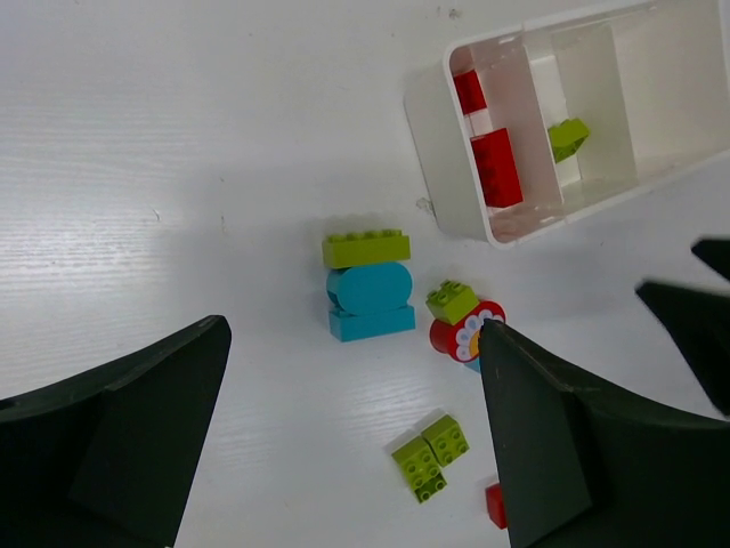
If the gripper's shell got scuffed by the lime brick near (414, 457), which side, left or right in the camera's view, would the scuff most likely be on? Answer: right
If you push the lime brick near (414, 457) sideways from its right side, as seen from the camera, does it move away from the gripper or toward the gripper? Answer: toward the gripper
